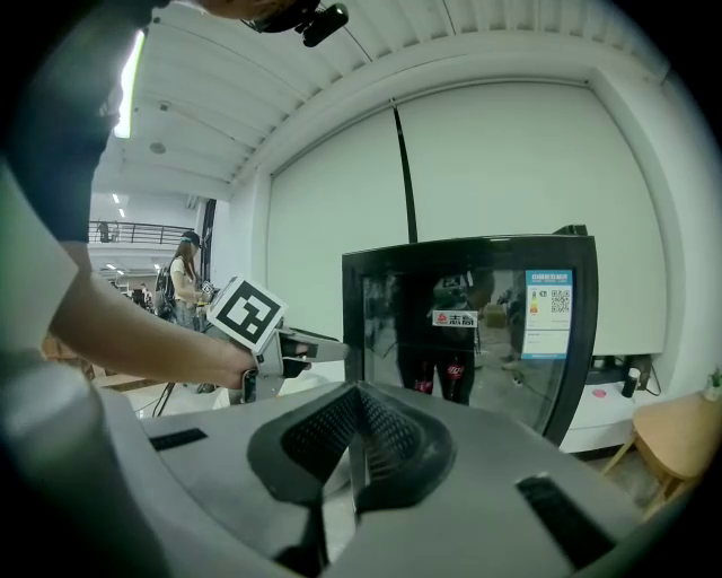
The image puts point column 455, row 411 at a depth of 70 mm.
Taking depth into account, point column 394, row 254 and point column 455, row 411 are 194 mm apart.
Between point column 407, row 394 and point column 370, row 168, the lens is nearest to point column 407, row 394.
Between point column 308, row 445 and point column 394, row 254, the one lying at greater depth is point column 394, row 254.
The depth at point column 241, row 187 is 2004 mm.
Point column 253, row 185 has a depth from the camera of 1787 mm.
